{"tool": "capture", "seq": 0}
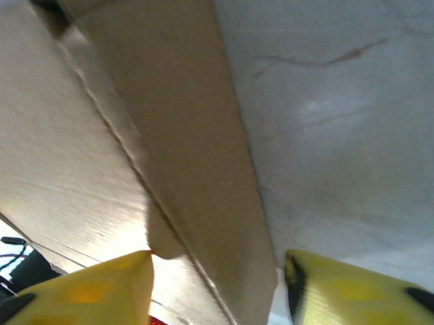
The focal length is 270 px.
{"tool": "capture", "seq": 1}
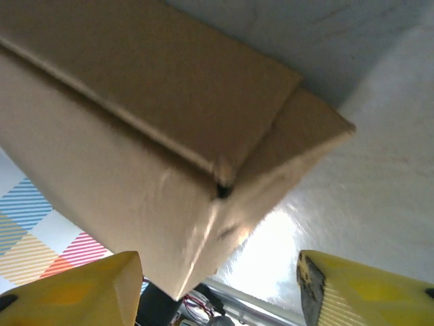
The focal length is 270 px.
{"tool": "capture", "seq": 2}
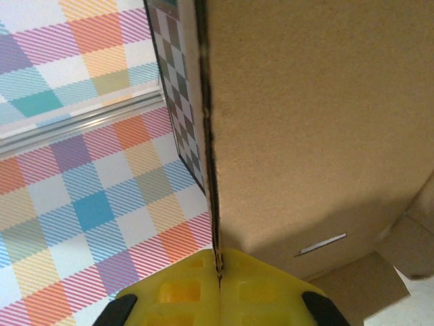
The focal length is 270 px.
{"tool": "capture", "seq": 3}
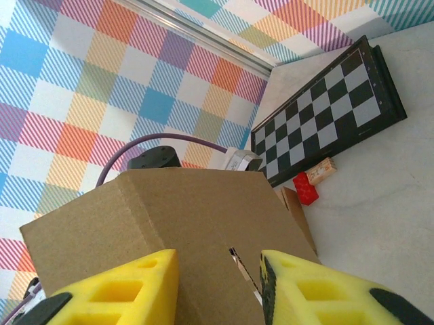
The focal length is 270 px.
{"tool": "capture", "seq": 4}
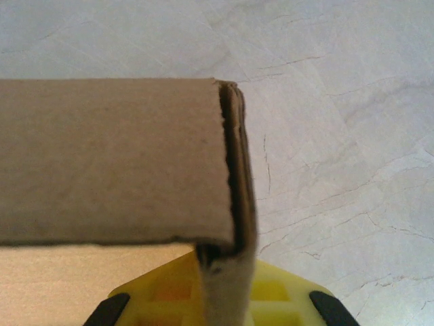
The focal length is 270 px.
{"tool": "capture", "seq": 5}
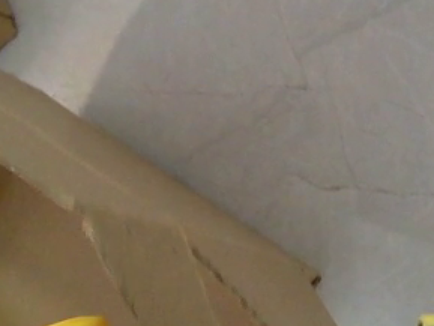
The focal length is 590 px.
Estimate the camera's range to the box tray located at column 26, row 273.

368 mm

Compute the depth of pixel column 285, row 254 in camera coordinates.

294 mm

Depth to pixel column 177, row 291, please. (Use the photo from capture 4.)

72 mm

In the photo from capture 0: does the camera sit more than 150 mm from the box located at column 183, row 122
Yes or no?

No

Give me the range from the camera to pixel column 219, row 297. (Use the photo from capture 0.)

89 mm

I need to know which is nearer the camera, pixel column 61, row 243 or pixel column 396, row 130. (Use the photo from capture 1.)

Pixel column 396, row 130

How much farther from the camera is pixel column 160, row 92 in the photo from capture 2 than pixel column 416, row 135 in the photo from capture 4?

531 mm

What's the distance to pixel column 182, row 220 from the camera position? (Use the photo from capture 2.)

762 mm

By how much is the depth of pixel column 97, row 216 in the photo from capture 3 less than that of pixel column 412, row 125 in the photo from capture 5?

172 mm

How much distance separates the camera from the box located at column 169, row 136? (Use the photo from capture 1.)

59 mm

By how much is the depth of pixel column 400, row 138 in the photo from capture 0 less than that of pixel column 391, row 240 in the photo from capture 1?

34 mm

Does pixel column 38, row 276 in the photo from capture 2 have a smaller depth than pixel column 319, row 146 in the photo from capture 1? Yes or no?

No

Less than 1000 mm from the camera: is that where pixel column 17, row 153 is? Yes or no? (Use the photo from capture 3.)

Yes

